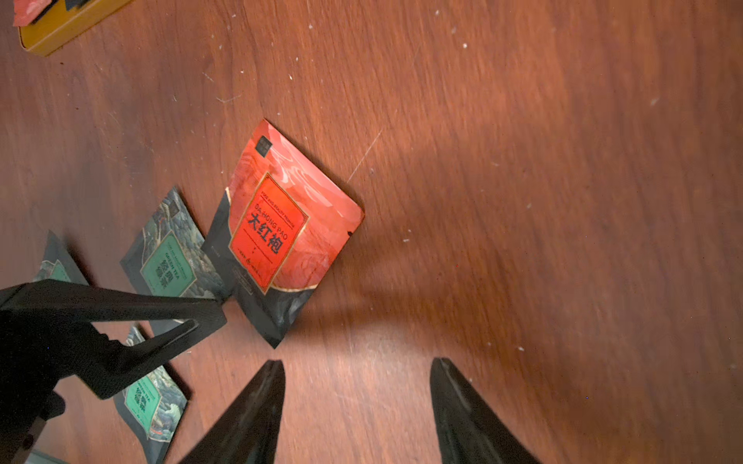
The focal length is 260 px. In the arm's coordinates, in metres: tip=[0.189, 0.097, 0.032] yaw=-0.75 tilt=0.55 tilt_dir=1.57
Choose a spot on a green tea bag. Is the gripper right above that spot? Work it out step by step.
Green tea bag: at (168, 257)
Spot straight below the gripper: (383, 340)
Offset right in the picture ≈ -0.151 m
Offset up in the picture ≈ 0.024 m
Picture right, in the arm's axes = (cos(yaw), sin(yaw)) = (cos(-0.75), sin(-0.75)) = (0.732, -0.682)
Picture up, in the arm's axes = (-sin(yaw), cos(yaw)) = (0.682, 0.732)
Move = offset right × picture right + offset up × picture up = -0.151 × (0.732, -0.682) + 0.024 × (0.682, 0.732) = (-0.094, 0.121) m
Goal = tip + move = (0.189, 0.097) + (-0.094, 0.121) = (0.095, 0.218) m
Length of the move = √((-0.094)² + 0.121²) = 0.153 m
Lined up (within 0.02 m)? 0.153 ≥ 0.02, so no
